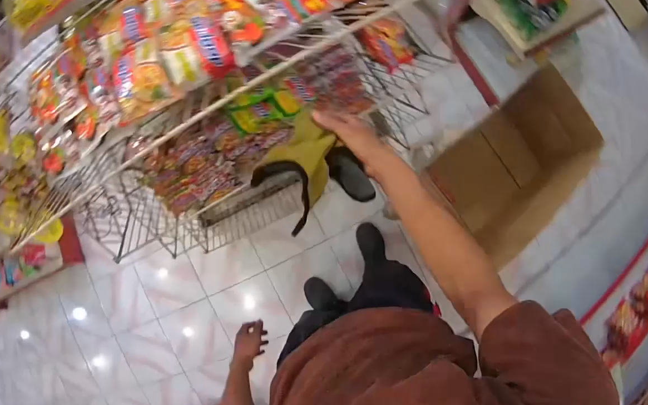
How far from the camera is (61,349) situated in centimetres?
142.8

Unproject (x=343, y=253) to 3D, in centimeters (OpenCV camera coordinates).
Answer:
(8.3, 21.4, 144.1)

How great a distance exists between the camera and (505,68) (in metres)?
1.489

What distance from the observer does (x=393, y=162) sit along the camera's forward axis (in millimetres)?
494

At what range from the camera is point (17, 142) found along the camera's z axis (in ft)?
1.647

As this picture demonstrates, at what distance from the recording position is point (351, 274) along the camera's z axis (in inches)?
55.92

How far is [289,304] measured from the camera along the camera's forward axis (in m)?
1.444

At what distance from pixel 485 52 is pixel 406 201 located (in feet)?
5.015

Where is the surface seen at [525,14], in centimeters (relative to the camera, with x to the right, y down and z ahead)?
(82.9, -70.1, 103.3)

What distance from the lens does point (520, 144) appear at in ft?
2.795

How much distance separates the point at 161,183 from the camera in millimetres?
994

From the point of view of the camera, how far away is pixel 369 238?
1.422 metres

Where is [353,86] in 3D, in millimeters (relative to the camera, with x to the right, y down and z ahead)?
(96, -357, 1023)
